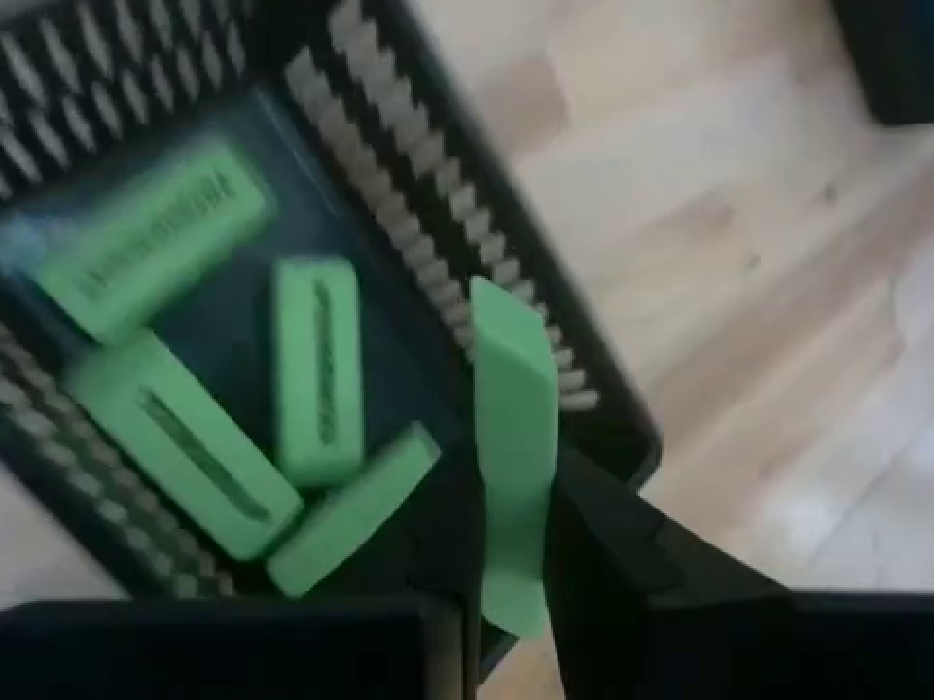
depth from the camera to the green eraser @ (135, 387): 0.146 m
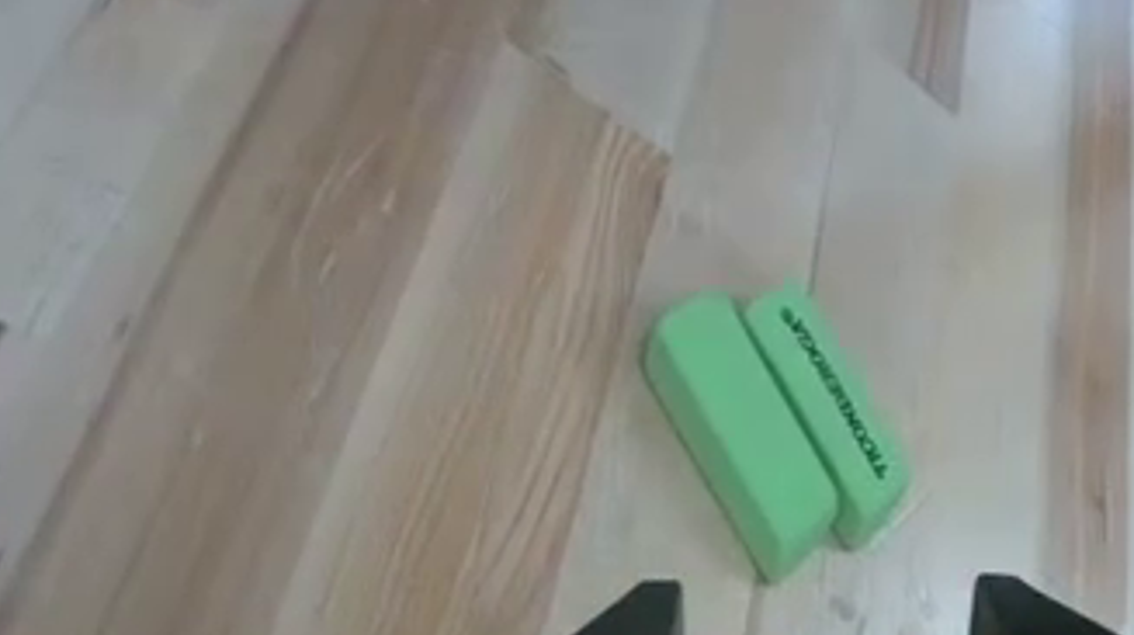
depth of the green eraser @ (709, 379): 0.225 m
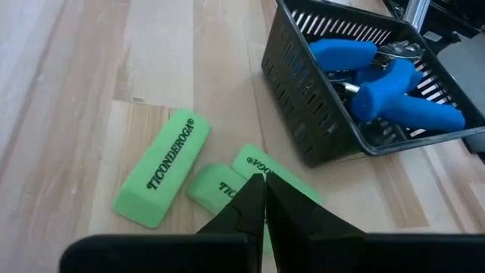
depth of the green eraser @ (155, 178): 0.109 m
